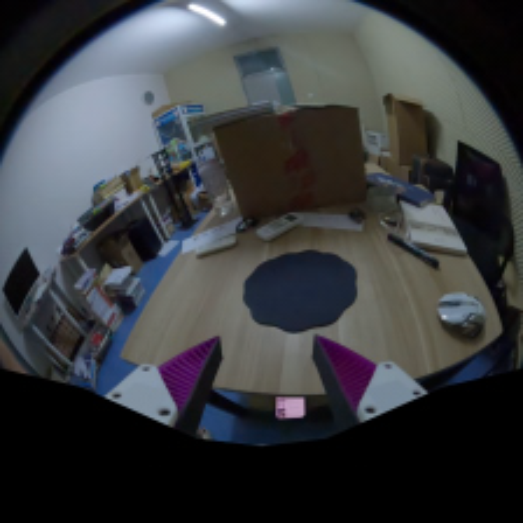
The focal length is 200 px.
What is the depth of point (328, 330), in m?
0.288
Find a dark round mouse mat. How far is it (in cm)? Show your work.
Location: (302, 288)
Edge pixels: (243, 291), (356, 291)
Size in pixels = 356 − 243 = 113 px
True size ≈ 21.1 cm
Distance from the camera = focal length × true size / size in pixels = 200 × 21.1 / 113 = 37.3 cm
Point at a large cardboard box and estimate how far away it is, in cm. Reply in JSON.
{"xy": [290, 159], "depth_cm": 51.8}
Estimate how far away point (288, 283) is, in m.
0.387
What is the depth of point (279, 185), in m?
0.569
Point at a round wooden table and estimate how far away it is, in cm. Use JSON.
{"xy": [211, 316], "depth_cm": 36.8}
